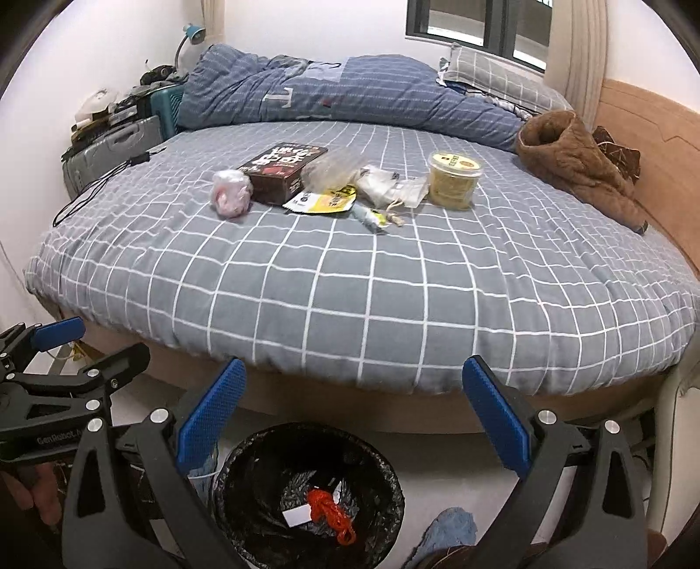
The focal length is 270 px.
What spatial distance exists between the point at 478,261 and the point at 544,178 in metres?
0.608

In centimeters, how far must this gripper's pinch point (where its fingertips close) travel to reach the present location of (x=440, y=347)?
11.4

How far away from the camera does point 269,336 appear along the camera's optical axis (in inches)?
8.88

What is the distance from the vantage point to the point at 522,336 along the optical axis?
221 mm

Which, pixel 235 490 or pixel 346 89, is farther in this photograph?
pixel 346 89

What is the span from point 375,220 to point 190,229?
231 mm

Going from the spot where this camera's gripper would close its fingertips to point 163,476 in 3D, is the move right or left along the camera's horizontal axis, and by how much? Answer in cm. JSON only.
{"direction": "left", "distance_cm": 4.7}

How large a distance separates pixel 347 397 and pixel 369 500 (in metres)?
0.240

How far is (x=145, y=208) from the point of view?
337 millimetres

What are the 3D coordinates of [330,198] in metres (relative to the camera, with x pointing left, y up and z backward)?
(0.037, 0.120, -0.360)

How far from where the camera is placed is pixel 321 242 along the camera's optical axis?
28.3 cm

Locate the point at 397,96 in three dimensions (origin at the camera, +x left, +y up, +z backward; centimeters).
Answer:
(-14.8, 67.7, -79.1)

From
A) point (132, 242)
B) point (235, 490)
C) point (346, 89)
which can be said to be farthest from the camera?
point (346, 89)

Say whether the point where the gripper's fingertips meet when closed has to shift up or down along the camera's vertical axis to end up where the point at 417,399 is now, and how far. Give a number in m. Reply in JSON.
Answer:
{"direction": "down", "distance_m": 0.092}

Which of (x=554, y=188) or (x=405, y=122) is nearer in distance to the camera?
(x=554, y=188)

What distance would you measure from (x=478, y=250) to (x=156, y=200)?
0.500 meters

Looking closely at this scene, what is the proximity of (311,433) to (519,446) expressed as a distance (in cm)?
39.9

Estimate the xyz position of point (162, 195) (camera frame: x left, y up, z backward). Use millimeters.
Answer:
(347, 159, -370)

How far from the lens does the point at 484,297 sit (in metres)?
0.235

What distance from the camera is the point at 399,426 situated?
360 millimetres

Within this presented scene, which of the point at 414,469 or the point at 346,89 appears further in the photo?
the point at 346,89

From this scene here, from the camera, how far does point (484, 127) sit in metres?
0.800

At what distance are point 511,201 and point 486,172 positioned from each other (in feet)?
0.587

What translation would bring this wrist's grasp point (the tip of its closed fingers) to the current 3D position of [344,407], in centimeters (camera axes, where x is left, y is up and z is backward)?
(1.7, -11.9, -18.9)

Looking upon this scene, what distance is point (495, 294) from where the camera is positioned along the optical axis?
24.0 centimetres

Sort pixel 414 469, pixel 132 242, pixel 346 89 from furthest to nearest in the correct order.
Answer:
pixel 346 89, pixel 414 469, pixel 132 242

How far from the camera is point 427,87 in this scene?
0.774m
